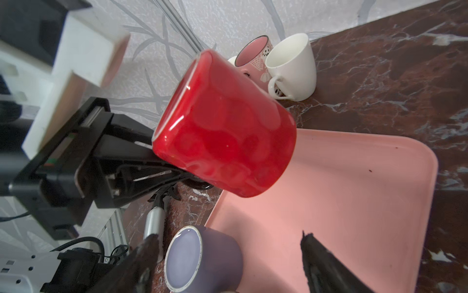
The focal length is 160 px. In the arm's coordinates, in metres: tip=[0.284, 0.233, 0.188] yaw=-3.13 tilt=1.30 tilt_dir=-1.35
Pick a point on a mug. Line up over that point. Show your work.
Mug: pixel (225, 131)
Where the gripper would land: (313, 279)
Offset right in the picture ≈ 0.022 m (measured in the arm's xy plane; from this camera angle, the point appears left of the landing spot)
Offset up in the picture ≈ 0.049 m
Picture right, in the arm's axes = (cos(yaw), sin(yaw)) = (cos(-3.13), sin(-3.13)) = (-1.000, -0.012)
Picture up, in the arm's axes = (-sin(yaw), cos(yaw)) = (0.012, -1.000)
Move = offset right * picture right + offset up * picture up = 0.022 * (-1.000, -0.012) + 0.049 * (0.012, -1.000) = (-0.021, -0.049) m
Goal = tip + move = (0.284, 0.233) + (-0.021, -0.049) = (0.263, 0.184) m
Distance to move = sqrt((-0.021)^2 + (-0.049)^2) = 0.053 m
Lined up before the move (within 0.02 m)? 0.053 >= 0.02, so no
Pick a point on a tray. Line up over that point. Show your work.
Tray: pixel (341, 203)
Where the gripper would land: (313, 279)
Offset right in the picture ≈ 0.063 m
Offset up in the picture ≈ 0.071 m
Picture right, in the arm's axes = (cos(yaw), sin(yaw)) = (cos(-3.13), sin(-3.13)) = (-1.000, -0.012)
Picture up, in the arm's axes = (-sin(yaw), cos(yaw)) = (0.012, -1.000)
Move = offset right * picture right + offset up * picture up = 0.063 * (-1.000, -0.012) + 0.071 * (0.012, -1.000) = (-0.062, -0.072) m
Goal = tip + move = (0.284, 0.233) + (-0.062, -0.072) = (0.222, 0.161) m
Distance to move = sqrt((-0.062)^2 + (-0.072)^2) = 0.095 m
Lined up before the move (within 0.02 m)? 0.095 >= 0.02, so no
